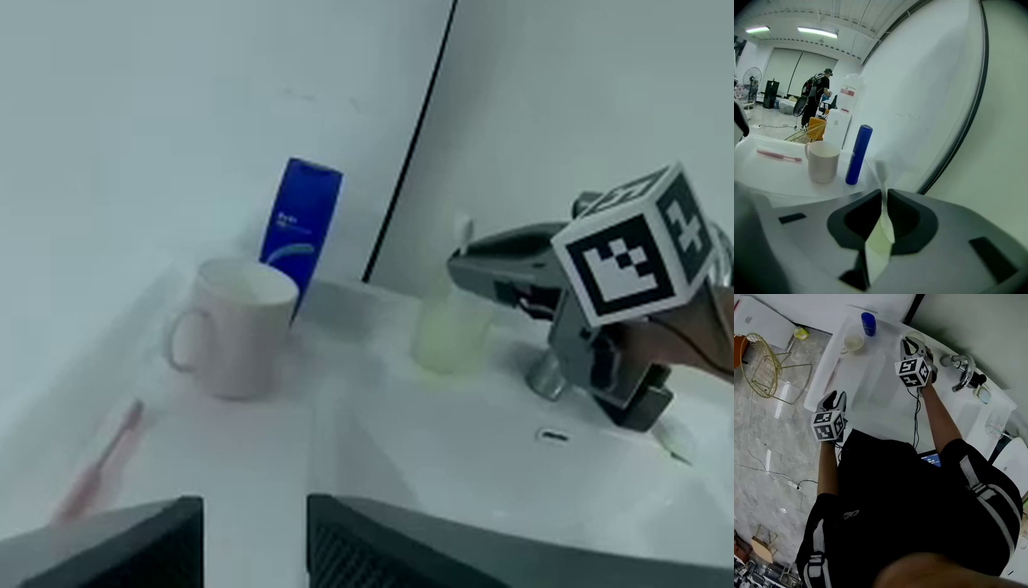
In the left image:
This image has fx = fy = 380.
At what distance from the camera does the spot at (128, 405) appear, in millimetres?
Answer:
Depth: 223 millimetres.
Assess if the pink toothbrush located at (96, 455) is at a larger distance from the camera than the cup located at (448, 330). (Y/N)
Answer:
N.
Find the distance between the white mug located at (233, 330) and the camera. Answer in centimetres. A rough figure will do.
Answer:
It's roughly 25 centimetres from the lens.
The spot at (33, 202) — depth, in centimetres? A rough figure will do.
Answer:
Depth: 40 centimetres.
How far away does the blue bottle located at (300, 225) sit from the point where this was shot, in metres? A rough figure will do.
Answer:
The blue bottle located at (300, 225) sits about 0.34 metres away.
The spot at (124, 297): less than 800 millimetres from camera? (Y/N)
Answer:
Y.
